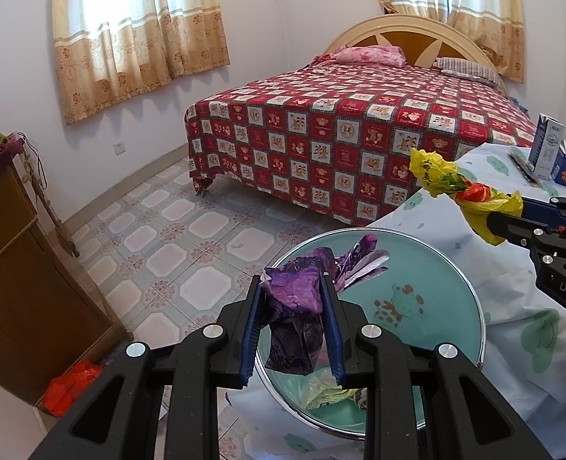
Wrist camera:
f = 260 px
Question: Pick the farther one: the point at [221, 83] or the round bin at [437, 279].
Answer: The point at [221, 83]

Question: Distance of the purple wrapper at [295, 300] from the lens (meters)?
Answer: 0.103 m

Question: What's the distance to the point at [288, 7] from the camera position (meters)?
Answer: 2.168 m

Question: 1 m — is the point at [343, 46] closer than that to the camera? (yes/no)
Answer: No

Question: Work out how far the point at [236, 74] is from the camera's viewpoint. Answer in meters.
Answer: 2.196 m

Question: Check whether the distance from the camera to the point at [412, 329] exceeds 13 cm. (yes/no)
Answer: Yes

